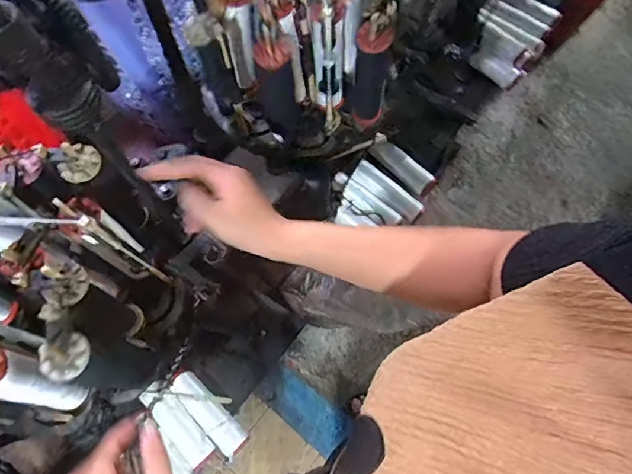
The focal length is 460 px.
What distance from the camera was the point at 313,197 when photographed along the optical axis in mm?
733

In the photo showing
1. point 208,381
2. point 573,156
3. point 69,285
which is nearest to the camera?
point 69,285

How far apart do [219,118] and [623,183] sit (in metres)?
1.305

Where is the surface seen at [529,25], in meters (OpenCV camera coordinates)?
(0.420, -0.415, 0.895)

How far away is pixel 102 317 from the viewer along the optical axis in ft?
1.544

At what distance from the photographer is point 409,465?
0.899 ft

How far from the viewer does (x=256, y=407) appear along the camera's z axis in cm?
129.8

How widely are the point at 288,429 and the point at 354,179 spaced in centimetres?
82.1

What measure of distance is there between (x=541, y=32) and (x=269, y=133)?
2.019 feet

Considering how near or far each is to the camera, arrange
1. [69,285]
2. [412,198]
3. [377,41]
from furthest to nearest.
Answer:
[412,198] → [377,41] → [69,285]

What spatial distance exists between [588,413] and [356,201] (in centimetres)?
61.3

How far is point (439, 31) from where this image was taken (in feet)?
2.831

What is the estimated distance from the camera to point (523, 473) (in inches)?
8.68

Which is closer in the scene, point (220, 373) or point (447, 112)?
point (220, 373)

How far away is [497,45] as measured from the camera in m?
0.866

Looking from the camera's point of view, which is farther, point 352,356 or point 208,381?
point 352,356

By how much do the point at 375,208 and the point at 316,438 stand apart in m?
0.787

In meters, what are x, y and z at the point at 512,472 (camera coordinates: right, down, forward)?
(0.097, 0.116, 0.225)

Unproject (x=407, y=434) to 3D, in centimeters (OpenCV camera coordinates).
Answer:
(5.7, 12.2, 28.3)

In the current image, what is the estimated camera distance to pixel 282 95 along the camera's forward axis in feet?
1.849

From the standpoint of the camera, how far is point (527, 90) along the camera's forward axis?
156.3 centimetres

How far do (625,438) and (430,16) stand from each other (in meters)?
0.826

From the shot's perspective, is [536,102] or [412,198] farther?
[536,102]
